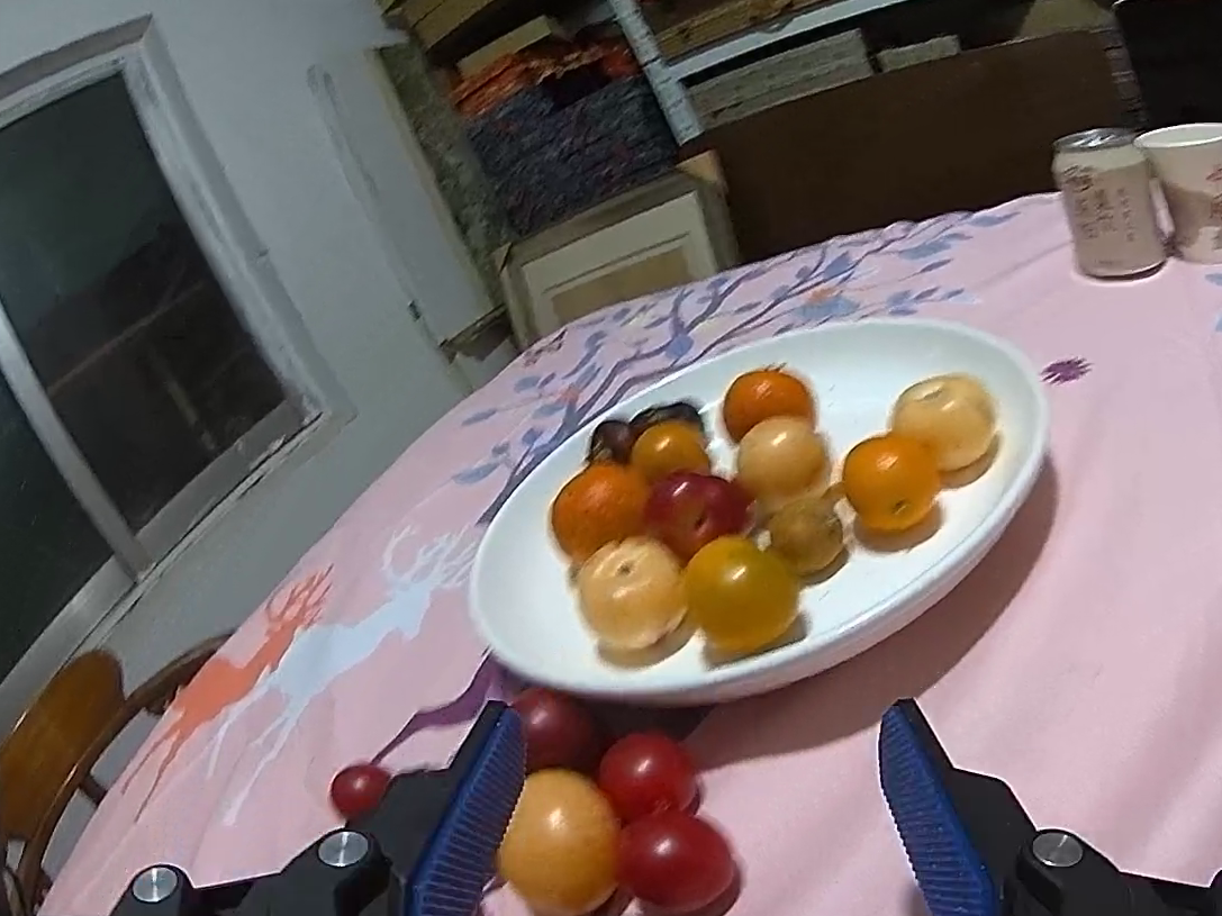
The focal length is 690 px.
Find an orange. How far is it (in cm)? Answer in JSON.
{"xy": [597, 508], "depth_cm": 28.6}
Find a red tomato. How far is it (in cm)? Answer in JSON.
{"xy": [646, 772], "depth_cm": 18.9}
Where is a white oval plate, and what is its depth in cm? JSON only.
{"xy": [522, 600], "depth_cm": 29.4}
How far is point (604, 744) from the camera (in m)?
0.212
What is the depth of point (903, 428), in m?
0.257
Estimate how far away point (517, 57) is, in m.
1.416
